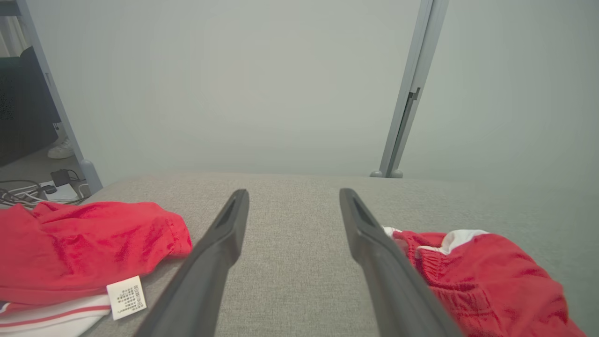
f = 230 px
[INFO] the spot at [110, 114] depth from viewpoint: 66 cm
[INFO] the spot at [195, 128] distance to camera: 68 cm
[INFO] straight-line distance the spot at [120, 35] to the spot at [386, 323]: 79 cm
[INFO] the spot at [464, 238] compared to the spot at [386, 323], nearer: the spot at [386, 323]
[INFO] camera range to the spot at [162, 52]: 58 cm
